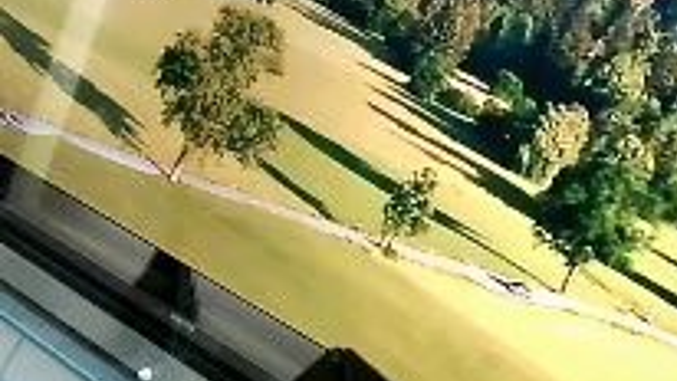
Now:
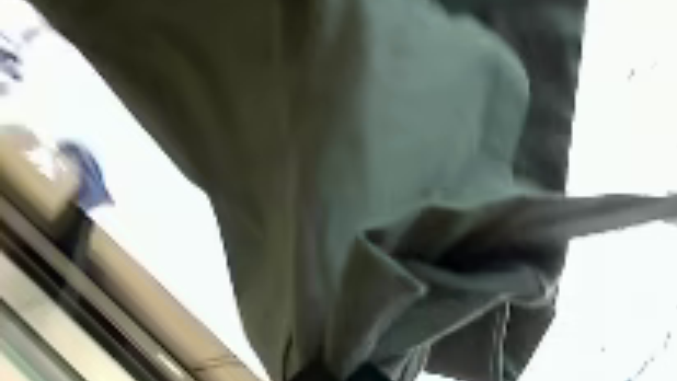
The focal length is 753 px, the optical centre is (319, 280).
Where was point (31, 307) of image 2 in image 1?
[48, 296]
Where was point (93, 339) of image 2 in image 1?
[104, 310]
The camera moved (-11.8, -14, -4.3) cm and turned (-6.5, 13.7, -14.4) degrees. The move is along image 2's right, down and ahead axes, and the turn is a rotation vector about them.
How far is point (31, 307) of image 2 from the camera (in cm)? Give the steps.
Match in image 1: (48, 296)
Lens distortion: small
With the camera's turn undone = (48, 296) rotated by (6.5, -13.7, 14.4) degrees = (-165, 105)
Shift in y = 105 - 307 = -202 px
Pixels from centre = 105 - 280 = -175 px
Depth = (focal length · move down - pixels from centre · move ahead) / shift = (753 · (-14) - (-175) · (-4.3)) / (-202) = (-10542 - 752.5) / (-202) = -11294.5 / (-202) = 55.9 cm
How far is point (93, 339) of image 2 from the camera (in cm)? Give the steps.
Match in image 1: (104, 310)
Lens distortion: small
With the camera's turn undone = (104, 310) rotated by (6.5, -13.7, 14.4) degrees = (-99, 139)
Shift in y = 139 - 339 = -200 px
Pixels from centre = 139 - 280 = -141 px
Depth = (focal length · move down - pixels from centre · move ahead) / shift = (753 · (-14) - (-141) · (-4.3)) / (-200) = (-10542 - 606.3) / (-200) = -11148.3 / (-200) = 55.7 cm
